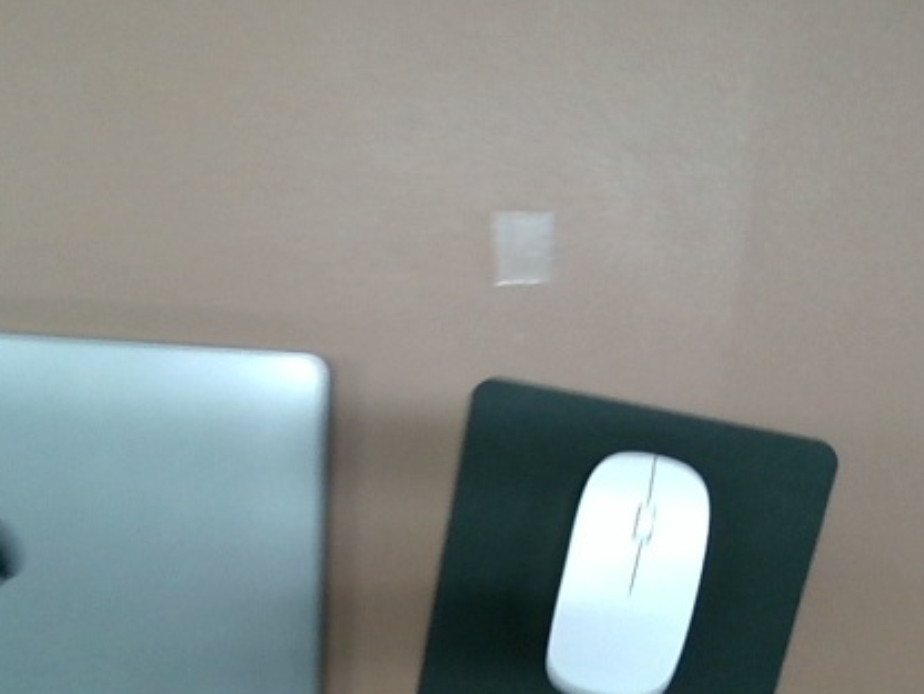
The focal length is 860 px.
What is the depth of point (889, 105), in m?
0.346
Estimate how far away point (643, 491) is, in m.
0.373
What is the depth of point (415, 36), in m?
0.349
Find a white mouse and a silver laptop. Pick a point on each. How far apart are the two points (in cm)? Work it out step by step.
White mouse: pixel (637, 555), depth ≈ 37.5 cm
Silver laptop: pixel (49, 544), depth ≈ 38.1 cm
Gap across the image ≈ 26.0 cm
Depth gap = 38.1 - 37.5 = 0.6 cm
Distance = √(gap across the image² + depth gap²) = √(26.0² + 0.6²) = 26.0 cm
